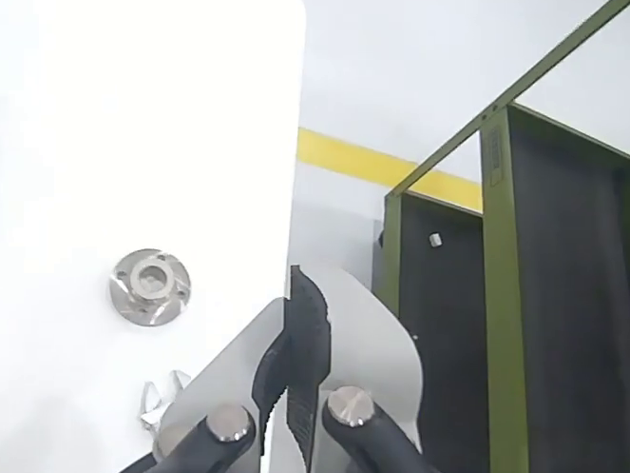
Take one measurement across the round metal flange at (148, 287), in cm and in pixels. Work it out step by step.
Physical size ≈ 5.5 cm
Endpoints: (109, 287), (190, 287)
Size in the image = 190 − 109 = 81 px
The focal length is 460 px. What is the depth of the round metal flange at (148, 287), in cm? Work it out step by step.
Distance from the camera = focal length × physical size / size in the image = 460 × 5.5 / 81 = 31.2 cm
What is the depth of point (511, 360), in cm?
64.2
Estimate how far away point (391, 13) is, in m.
1.426
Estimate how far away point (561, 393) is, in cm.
68.3
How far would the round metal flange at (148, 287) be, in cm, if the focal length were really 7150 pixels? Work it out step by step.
Distance from the camera = focal length × physical size / size in the image = 7150 × 5.5 / 81 = 485.5 cm
